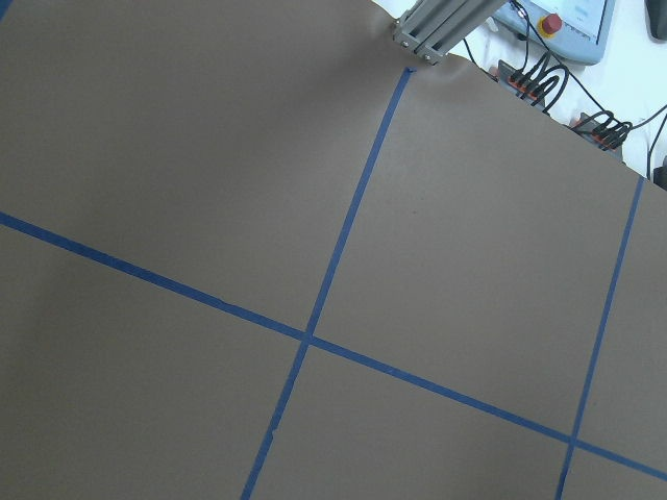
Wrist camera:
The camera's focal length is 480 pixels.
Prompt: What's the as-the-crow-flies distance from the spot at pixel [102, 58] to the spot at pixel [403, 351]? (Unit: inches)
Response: 17.6 inches.

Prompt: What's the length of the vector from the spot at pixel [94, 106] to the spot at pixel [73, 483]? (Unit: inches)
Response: 14.1 inches.

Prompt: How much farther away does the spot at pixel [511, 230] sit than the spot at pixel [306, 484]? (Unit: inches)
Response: 4.6 inches.

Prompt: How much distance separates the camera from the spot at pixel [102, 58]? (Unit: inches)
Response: 19.0 inches.

